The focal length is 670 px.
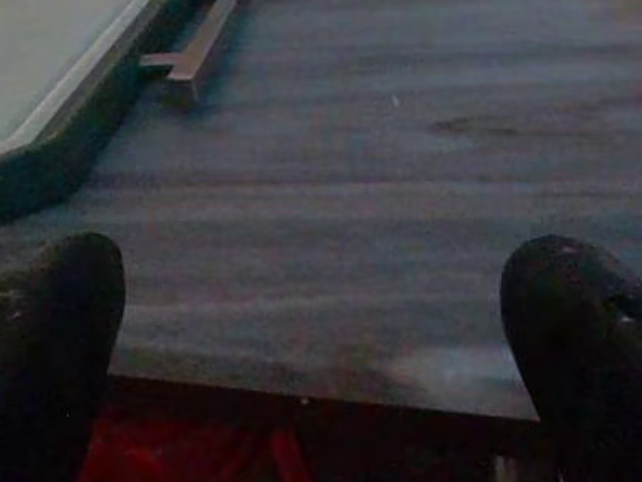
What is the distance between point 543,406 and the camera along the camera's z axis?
0.296 feet

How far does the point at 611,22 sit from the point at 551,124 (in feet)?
0.338

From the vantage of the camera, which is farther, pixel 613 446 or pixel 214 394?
pixel 214 394

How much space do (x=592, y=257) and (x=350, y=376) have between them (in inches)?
3.17

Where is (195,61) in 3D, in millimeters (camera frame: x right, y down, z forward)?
(-51, -73, 262)

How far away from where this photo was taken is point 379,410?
0.163m

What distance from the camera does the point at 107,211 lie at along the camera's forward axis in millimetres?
206

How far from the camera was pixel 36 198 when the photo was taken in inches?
8.02

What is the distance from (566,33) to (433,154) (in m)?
0.118

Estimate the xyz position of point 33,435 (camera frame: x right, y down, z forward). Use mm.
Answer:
(-30, 20, 67)

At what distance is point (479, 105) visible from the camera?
0.820ft

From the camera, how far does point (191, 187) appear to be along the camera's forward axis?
0.706ft

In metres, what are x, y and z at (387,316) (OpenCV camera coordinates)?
(0.017, 0.019, 0.169)

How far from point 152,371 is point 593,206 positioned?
0.135 m

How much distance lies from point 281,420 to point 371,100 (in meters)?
0.136

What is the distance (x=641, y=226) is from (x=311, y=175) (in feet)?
0.322

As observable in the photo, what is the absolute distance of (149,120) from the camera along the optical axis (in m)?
0.250

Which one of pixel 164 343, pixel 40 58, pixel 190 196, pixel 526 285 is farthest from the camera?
pixel 40 58

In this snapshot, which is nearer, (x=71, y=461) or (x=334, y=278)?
(x=71, y=461)

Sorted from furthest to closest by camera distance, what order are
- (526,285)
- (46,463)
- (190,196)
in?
(190,196), (526,285), (46,463)

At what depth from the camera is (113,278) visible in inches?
3.87

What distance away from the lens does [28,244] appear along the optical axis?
0.636 ft

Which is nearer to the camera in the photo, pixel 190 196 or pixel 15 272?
pixel 15 272
